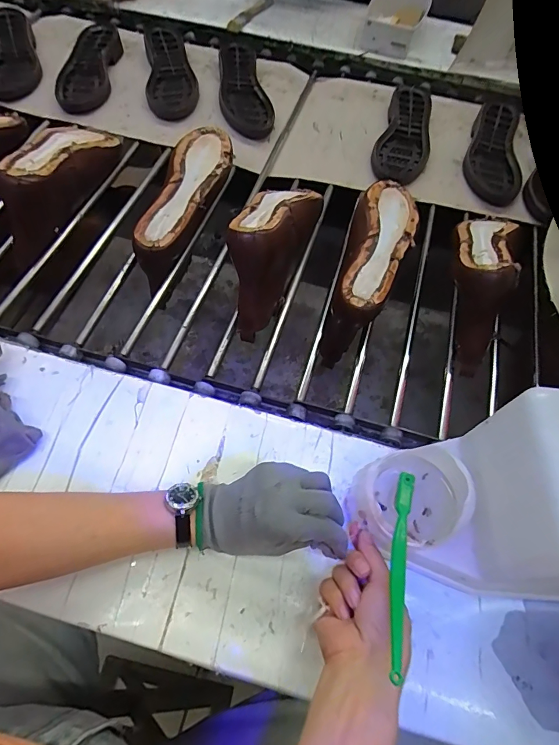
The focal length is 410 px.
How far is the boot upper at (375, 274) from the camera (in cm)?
60.7
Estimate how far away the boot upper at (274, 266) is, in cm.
55.3
